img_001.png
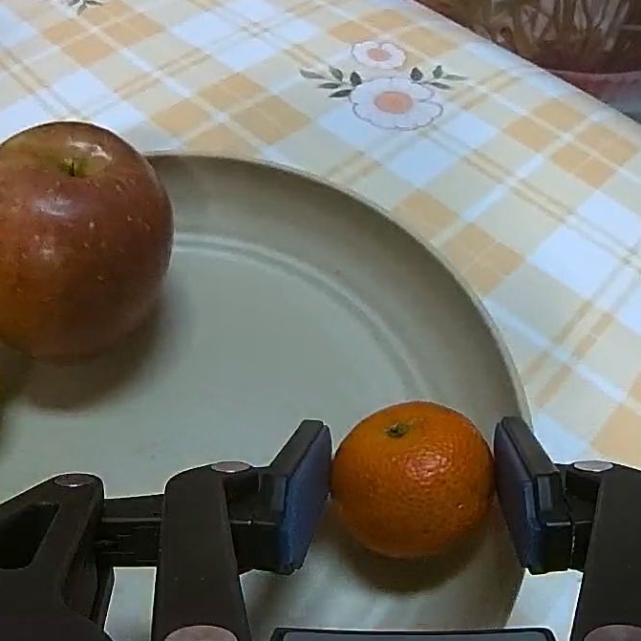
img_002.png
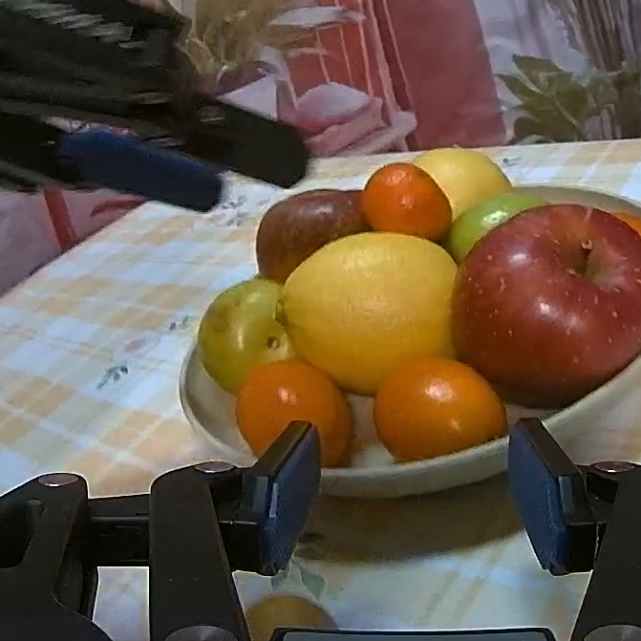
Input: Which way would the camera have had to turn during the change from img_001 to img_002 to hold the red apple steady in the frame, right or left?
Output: right
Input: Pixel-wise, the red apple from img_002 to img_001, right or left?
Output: left
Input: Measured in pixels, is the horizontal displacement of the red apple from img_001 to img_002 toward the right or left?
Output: right
